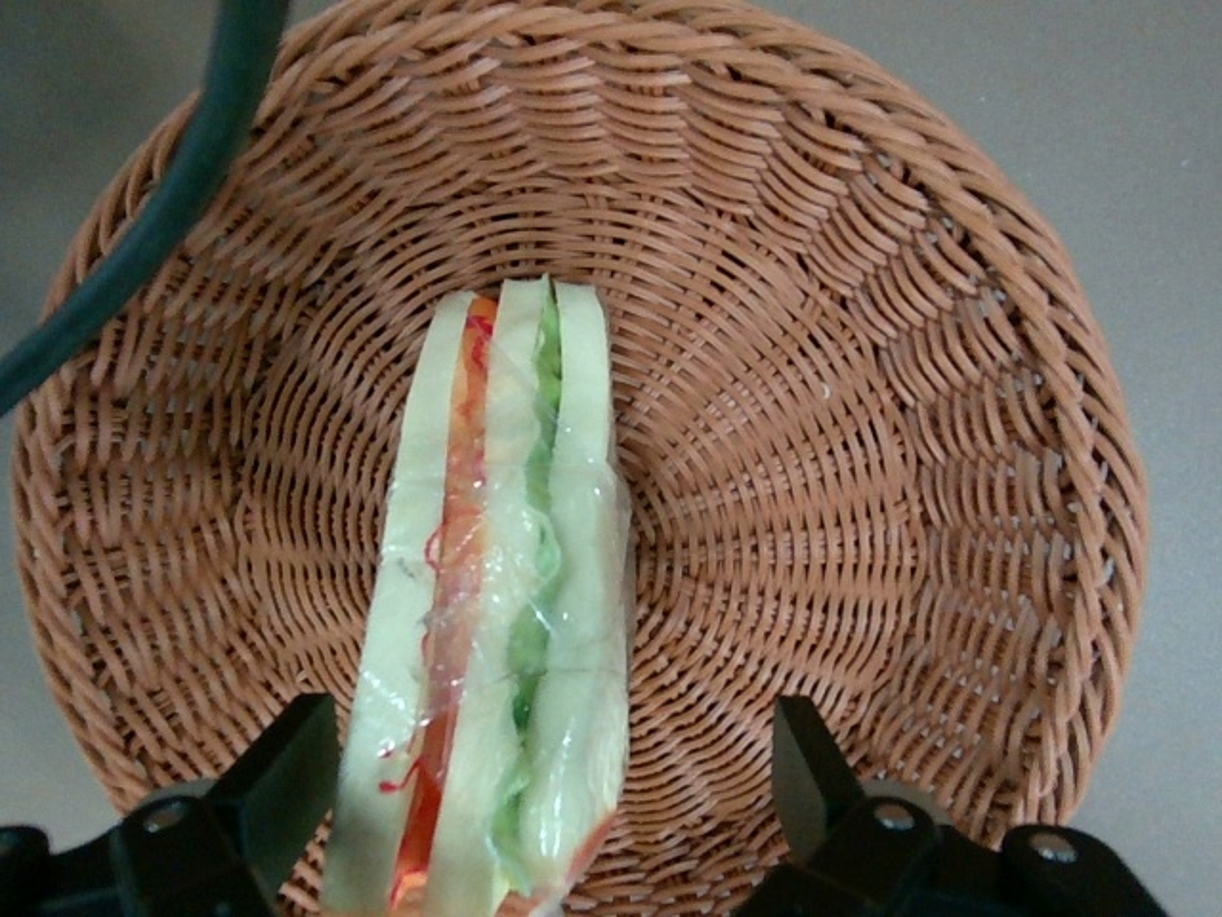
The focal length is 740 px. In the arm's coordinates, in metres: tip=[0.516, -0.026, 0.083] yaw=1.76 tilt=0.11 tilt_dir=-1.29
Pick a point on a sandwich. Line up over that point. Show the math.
Sandwich: pixel (501, 633)
Going straight down, the gripper lands at: (561, 705)
Error right in the picture ≈ -0.008 m
Error up in the picture ≈ 0.024 m
Picture right, in the arm's axes = (cos(yaw), sin(yaw)) = (cos(1.76), sin(1.76)) = (-0.188, 0.982)
Picture up, in the arm's axes = (-sin(yaw), cos(yaw)) = (-0.982, -0.188)
Move = error right · picture right + error up · picture up = -0.008 · (-0.188, 0.982) + 0.024 · (-0.982, -0.188) = (-0.022, -0.012) m
Goal = tip + move = (0.516, -0.026) + (-0.022, -0.012) = (0.494, -0.038) m
Distance to move = √((-0.022)² + (-0.012)²) = 0.025 m
Lined up before the move (within 0.02 m)? 0.025 ≥ 0.02, so no
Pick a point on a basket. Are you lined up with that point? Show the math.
Basket: pixel (898, 383)
Going straight down, the gripper lands at: (561, 705)
Error right in the picture ≈ 0.087 m
Error up in the picture ≈ 0.066 m
Picture right, in the arm's axes = (cos(yaw), sin(yaw)) = (cos(1.76), sin(1.76)) = (-0.188, 0.982)
Picture up, in the arm's axes = (-sin(yaw), cos(yaw)) = (-0.982, -0.188)
Move = error right · picture right + error up · picture up = 0.087 · (-0.188, 0.982) + 0.066 · (-0.982, -0.188) = (-0.081, 0.073) m
Goal = tip + move = (0.516, -0.026) + (-0.081, 0.073) = (0.435, 0.047) m
Distance to move = √((-0.081)² + 0.073²) = 0.109 m
Lined up (within 0.02 m)? 0.109 ≥ 0.02, so no
